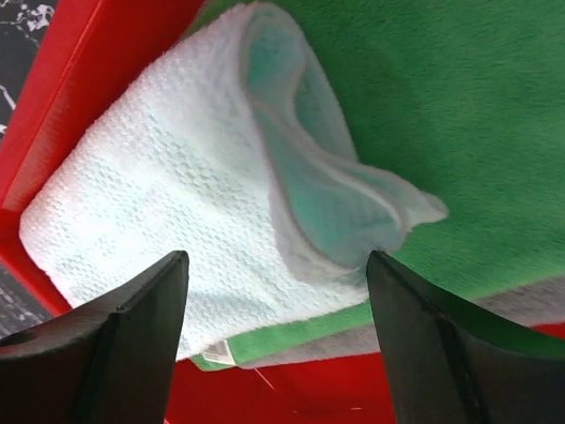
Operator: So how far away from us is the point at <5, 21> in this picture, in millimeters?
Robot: It's roughly 262 millimeters from the lens.
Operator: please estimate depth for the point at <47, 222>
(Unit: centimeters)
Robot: Its depth is about 24.0 centimeters.
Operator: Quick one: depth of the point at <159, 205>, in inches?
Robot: Maybe 7.4 inches.
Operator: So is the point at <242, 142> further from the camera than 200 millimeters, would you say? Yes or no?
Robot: No
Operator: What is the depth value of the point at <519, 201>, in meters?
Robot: Roughly 0.130 meters.
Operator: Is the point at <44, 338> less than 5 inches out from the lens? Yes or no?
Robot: Yes
